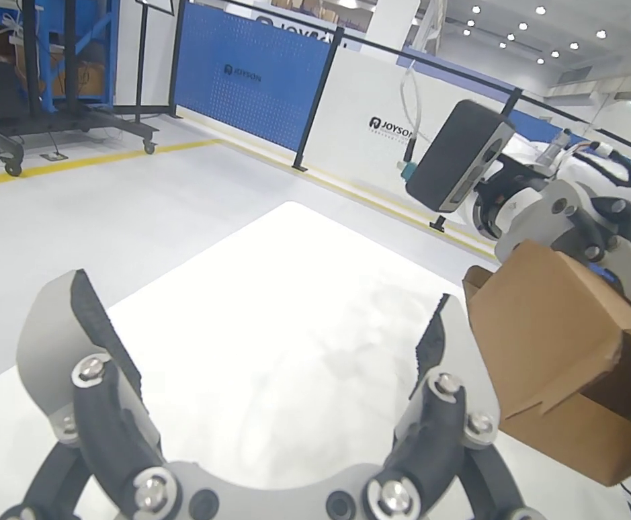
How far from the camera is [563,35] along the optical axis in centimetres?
547.1

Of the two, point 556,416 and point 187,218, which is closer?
point 556,416

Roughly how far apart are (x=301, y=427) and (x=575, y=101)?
23.595 feet

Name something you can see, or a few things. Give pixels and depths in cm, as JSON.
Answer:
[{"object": "carton", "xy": [563, 356], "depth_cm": 15.6}]

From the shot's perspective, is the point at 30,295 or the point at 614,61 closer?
the point at 30,295

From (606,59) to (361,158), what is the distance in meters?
5.41

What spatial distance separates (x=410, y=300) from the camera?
0.54 meters

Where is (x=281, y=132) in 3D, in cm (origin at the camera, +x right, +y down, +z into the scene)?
(-32.5, -123.1, 314.7)

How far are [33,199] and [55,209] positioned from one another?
0.442 ft

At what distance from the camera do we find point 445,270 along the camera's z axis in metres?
2.37

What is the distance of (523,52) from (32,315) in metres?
7.70

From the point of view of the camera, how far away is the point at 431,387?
82 mm

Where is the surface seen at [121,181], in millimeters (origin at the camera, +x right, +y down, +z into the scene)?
(-1151, -476, 1804)

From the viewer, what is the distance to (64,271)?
108.1 centimetres

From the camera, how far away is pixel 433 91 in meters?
2.65

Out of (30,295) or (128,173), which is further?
(128,173)

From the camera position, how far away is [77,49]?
2.06 m

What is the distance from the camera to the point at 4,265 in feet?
3.25
